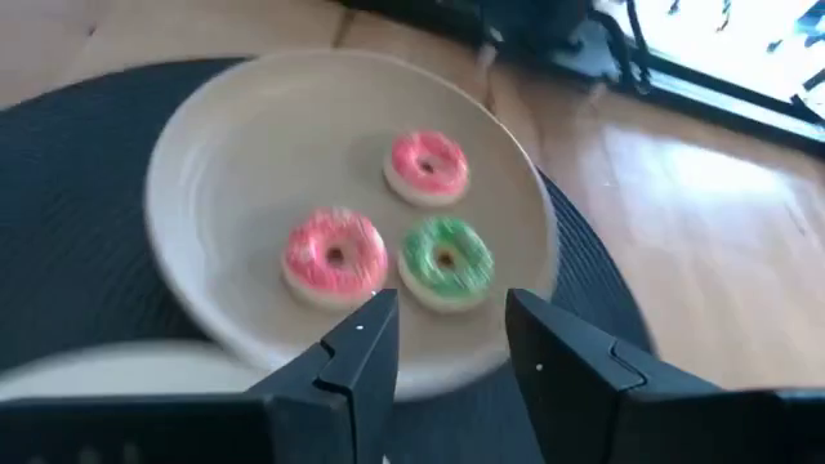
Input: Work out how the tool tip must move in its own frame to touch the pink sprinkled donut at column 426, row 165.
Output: 0 in left, 0 in up and 5 in forward.
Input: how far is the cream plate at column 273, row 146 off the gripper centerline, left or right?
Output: 3 in left.
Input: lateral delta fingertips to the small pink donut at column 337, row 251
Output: 2 in left.
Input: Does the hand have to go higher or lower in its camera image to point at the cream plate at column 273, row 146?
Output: Up.
